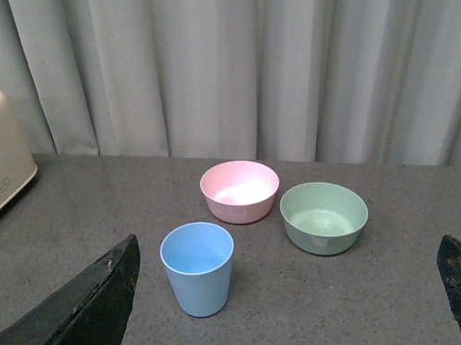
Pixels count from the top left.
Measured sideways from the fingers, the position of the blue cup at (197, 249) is 7.2 centimeters left.
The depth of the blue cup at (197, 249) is 42.6 centimeters.
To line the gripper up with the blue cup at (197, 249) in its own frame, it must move 23.2 centimeters down.
